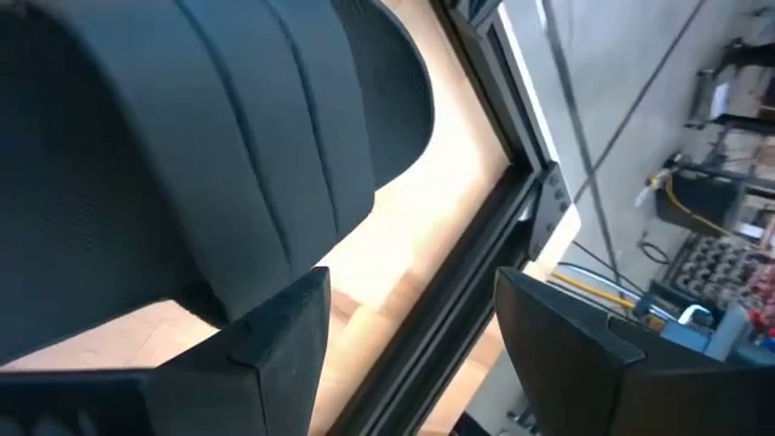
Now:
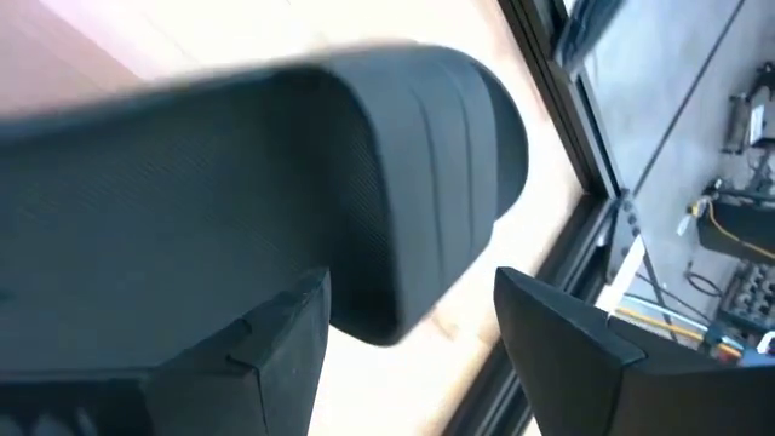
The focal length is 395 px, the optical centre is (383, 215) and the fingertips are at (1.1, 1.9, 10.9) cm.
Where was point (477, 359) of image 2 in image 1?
[381, 337]
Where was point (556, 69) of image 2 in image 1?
[460, 20]
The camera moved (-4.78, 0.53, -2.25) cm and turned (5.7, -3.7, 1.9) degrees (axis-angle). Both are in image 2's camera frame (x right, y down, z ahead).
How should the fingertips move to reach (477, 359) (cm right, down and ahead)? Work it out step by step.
Same point in image 1: (381, 337)
Lens distortion: small
Without the rotation = (381, 337) rotated by (-5.7, 3.7, -1.9) degrees = (412, 381)
Shift in x = 412 - 477 = -65 px
Pixels from centre = 412 - 383 = 29 px
Depth = (focal length * move right - pixels from centre * move ahead) / shift = (395 * (-4.78) - 29 * (-2.25)) / (-65) = (-1888.1 - (-65.25)) / (-65) = -1822.85 / (-65) = 28.0 cm
Right of the camera = (x - centre x) * depth / focal length = (477 - 383) * 28.0 / 395 = 6.7 cm
Down from the camera = (y - centre y) * depth / focal length = (359 - 215) * 28.0 / 395 = 10.2 cm
From the fingertips = (right, down, depth) - fingertips = (6.7, 10.2, 28.0) - (1.1, 1.9, 10.9) = (5.6, 8.3, 17.1) cm
If I closed now, would that point be between the fingertips? no
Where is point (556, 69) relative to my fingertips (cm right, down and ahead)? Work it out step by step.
Same point in image 1: (460, 20)
Lens distortion: small
Without the rotation = (460, 20) rotated by (-5.7, 3.7, -1.9) degrees = (477, 62)
Shift in x = 477 - 556 = -79 px
Pixels from centre = 477 - 383 = 94 px
Depth = (focal length * move right - pixels from centre * move ahead) / shift = (395 * (-4.78) - 94 * (-2.25)) / (-79) = (-1888.1 - (-211.5)) / (-79) = -1676.6 / (-79) = 21.2 cm
Right of the camera = (x - centre x) * depth / focal length = (556 - 383) * 21.2 / 395 = 9.3 cm
Down from the camera = (y - centre y) * depth / focal length = (69 - 215) * 21.2 / 395 = -7.8 cm
From the fingertips = (right, down, depth) - fingertips = (9.3, -7.8, 21.2) - (1.1, 1.9, 10.9) = (8.2, -9.7, 10.3) cm
If I closed now, would that point be between the fingertips? no
